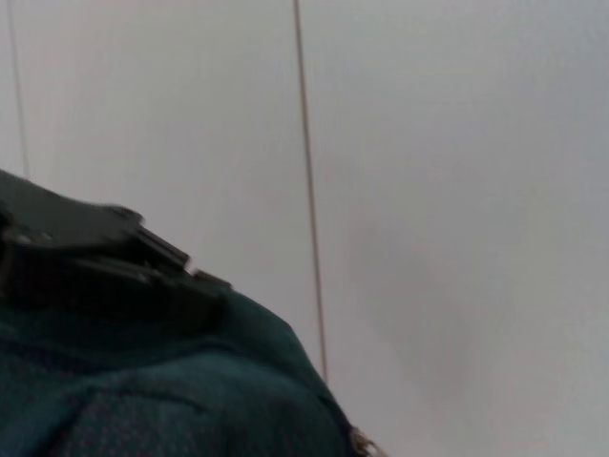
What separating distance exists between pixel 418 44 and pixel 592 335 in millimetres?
252

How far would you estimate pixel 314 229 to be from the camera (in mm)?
509

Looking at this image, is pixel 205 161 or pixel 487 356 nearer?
pixel 487 356

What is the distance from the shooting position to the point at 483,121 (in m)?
0.435

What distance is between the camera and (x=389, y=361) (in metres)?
0.488

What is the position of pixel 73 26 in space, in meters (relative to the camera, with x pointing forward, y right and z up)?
(0.626, -0.247, 0.216)

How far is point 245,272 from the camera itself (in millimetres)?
548

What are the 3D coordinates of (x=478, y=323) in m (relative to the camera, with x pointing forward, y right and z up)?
(0.451, 0.136, -0.074)

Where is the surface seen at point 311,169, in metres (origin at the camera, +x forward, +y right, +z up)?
(0.505, 0.006, 0.052)

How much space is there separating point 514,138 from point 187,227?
315 millimetres

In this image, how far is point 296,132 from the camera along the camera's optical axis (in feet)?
1.665

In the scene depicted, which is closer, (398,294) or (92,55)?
(398,294)

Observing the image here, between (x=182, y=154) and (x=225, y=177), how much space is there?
2.17 inches

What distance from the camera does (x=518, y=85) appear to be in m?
0.421

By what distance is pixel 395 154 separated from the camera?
0.469 metres

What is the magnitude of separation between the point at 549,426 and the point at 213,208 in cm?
34.2

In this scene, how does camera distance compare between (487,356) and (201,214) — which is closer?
(487,356)

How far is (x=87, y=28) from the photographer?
61.5 centimetres

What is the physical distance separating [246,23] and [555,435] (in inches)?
16.62

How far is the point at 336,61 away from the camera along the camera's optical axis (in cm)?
48.5

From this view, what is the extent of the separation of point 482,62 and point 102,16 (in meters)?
0.391
